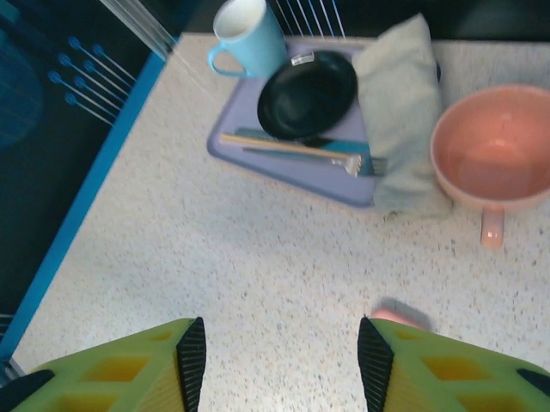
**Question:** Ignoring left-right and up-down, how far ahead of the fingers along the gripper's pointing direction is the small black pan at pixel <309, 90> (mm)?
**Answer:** Close to 445 mm.

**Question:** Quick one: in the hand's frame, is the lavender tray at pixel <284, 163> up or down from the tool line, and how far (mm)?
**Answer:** For the arm to point straight at the lavender tray at pixel <284, 163>, its up/down shift in the gripper's frame is 81 mm down.

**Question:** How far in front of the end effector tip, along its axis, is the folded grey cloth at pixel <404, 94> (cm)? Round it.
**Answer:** About 35 cm along the axis.

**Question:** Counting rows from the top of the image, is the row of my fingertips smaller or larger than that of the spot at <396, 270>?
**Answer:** The row number is larger for the fingertips.

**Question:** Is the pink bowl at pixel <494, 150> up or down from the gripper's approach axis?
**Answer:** To aim directly at the pink bowl at pixel <494, 150>, the end effector must shift, in its own frame, down.

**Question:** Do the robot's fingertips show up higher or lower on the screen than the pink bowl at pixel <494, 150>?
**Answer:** The robot's fingertips are lower in the image.

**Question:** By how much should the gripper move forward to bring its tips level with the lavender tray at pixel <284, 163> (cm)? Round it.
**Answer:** The lavender tray at pixel <284, 163> is 39 cm ahead.

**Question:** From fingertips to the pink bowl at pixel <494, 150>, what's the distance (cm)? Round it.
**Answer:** That's about 36 cm.

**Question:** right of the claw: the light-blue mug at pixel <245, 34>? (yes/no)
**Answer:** no

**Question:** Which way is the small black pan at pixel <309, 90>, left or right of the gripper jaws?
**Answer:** The answer is right.

